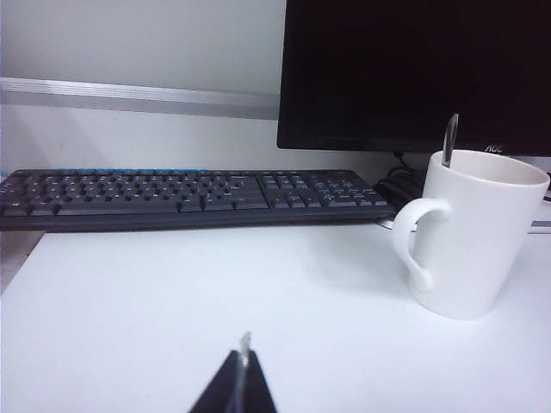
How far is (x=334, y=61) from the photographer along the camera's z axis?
417 mm

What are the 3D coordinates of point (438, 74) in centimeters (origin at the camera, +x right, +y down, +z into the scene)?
(17.3, -14.8, 43.6)

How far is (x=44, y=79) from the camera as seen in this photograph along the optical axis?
1.829 ft

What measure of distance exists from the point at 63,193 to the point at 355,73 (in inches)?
13.46

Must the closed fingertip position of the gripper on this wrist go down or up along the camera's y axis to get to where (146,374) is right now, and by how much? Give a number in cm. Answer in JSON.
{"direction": "down", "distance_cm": 6.7}

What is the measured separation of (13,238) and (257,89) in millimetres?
379

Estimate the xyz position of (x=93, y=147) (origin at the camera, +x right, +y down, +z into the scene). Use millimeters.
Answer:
(-284, -90, 589)

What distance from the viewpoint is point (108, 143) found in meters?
0.590

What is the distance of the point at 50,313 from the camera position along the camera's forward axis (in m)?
0.288

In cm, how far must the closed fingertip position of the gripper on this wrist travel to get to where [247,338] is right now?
19.1

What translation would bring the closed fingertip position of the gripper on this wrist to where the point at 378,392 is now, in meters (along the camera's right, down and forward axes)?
(0.070, 0.080, 0.156)

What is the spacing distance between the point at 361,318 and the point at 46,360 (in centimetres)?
22.3

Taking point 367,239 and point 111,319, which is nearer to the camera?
point 111,319

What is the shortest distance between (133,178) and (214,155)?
0.164 metres

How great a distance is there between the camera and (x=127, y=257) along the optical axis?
36.3 cm

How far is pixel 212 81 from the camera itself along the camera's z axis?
1.928 feet

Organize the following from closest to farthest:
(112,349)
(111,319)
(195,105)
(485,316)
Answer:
(112,349) → (111,319) → (485,316) → (195,105)

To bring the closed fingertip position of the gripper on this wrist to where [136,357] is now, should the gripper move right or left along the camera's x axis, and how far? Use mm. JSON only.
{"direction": "left", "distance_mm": 87}

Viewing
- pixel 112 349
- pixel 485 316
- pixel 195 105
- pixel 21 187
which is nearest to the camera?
pixel 112 349

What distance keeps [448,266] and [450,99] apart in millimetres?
231

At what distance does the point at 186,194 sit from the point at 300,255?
0.149 meters

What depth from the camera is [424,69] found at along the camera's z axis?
431 millimetres

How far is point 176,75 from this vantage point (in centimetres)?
57.8

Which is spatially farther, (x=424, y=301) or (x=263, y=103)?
(x=263, y=103)

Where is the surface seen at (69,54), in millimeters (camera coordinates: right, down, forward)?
(-299, -214, 549)

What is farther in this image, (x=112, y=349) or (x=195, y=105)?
(x=195, y=105)

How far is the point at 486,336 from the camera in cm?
30.8
